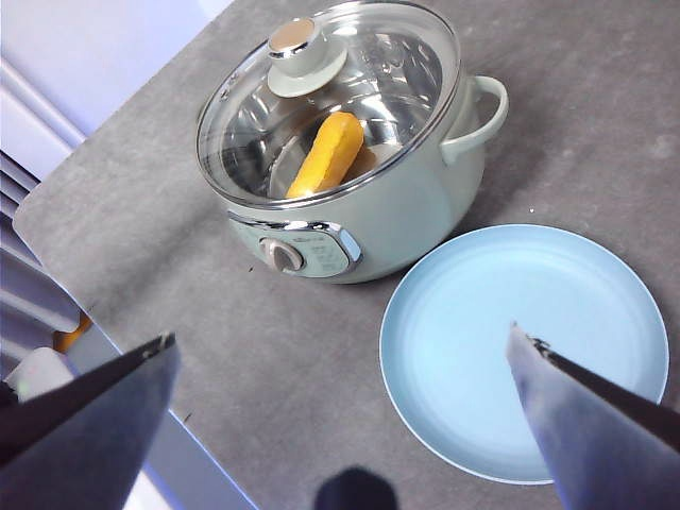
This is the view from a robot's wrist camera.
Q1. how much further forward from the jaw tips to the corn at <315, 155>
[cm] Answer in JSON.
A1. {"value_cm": 33.7}

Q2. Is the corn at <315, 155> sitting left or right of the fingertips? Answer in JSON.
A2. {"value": "left"}

